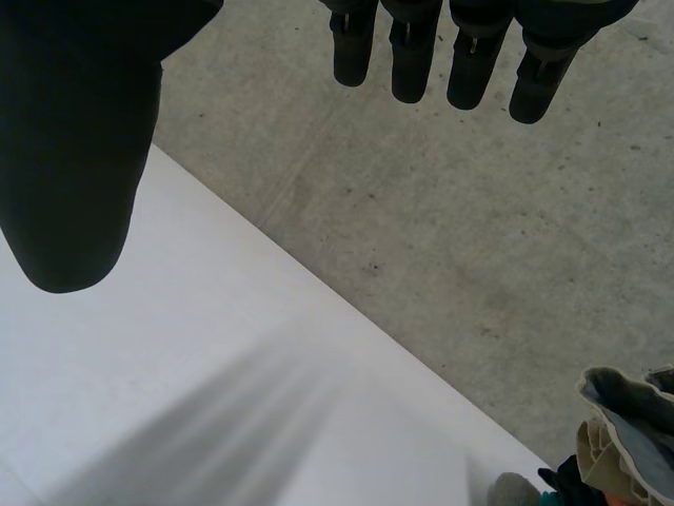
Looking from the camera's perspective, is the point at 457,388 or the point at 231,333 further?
the point at 457,388

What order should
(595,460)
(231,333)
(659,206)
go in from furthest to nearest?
(659,206)
(231,333)
(595,460)

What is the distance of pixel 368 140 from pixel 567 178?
0.991 ft

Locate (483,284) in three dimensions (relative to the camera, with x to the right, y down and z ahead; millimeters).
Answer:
(233, 53, 641)

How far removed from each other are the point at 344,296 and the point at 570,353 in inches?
13.92

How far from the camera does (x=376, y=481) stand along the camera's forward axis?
0.341 meters

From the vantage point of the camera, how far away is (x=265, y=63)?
0.697m

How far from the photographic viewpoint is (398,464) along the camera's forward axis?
383mm

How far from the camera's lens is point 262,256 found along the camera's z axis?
25.24 inches

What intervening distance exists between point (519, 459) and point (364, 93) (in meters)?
0.590

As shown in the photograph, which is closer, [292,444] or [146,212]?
[292,444]

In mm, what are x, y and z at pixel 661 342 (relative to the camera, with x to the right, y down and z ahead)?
(469, 132, 586)

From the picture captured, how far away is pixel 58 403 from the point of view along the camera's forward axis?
0.242 meters

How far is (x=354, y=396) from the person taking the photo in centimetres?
44.7

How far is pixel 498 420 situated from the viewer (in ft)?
2.120

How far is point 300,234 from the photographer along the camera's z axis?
28.01 inches

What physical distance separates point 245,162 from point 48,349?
19.82 inches

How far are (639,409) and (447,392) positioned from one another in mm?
360

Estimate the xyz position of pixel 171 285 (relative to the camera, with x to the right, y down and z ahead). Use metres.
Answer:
(-0.165, 0.036, 0.421)

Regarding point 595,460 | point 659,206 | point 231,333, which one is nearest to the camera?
point 595,460

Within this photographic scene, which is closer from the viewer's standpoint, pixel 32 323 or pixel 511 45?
pixel 32 323

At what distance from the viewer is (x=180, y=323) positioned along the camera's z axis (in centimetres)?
37.5

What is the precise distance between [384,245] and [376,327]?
0.135 metres
